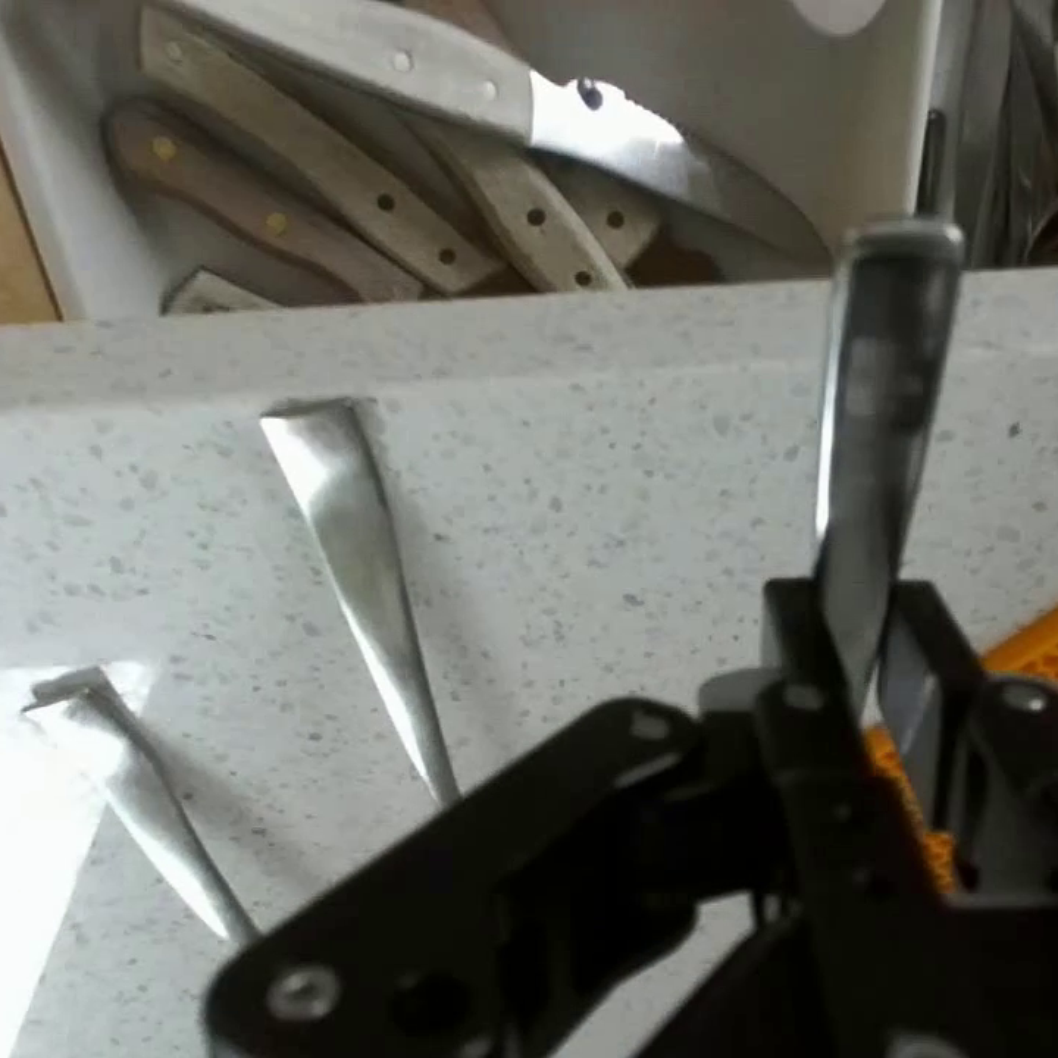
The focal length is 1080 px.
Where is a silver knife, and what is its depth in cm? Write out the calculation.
Location: (376, 46)
Edge pixels: (494, 134), (523, 62)
Apparent span = sqrt((523 - 494)^2 + (134 - 62)^2) = 78 px
True span: about 2.1 cm
Depth = focal length * true span / apparent span = 1080 * 2.1 / 78 = 29.1 cm
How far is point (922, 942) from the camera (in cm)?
8.0
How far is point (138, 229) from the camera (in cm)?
32.6
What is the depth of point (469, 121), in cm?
29.0
